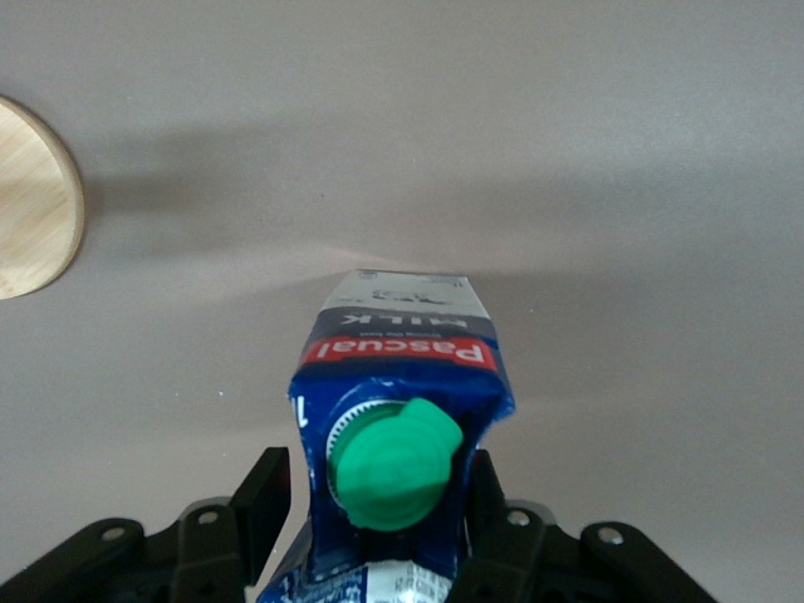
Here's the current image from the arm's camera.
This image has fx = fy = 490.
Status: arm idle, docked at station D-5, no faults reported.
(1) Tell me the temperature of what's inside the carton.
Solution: Can't tell from the photo
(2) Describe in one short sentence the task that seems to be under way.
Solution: The gripper seems to be picking up or placing a carton.
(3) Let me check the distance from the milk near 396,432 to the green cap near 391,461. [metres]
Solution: 0.007
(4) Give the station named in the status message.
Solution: D-5
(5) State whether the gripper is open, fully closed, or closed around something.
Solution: Partly open, around a carton
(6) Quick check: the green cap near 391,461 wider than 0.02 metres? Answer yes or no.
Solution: Yes
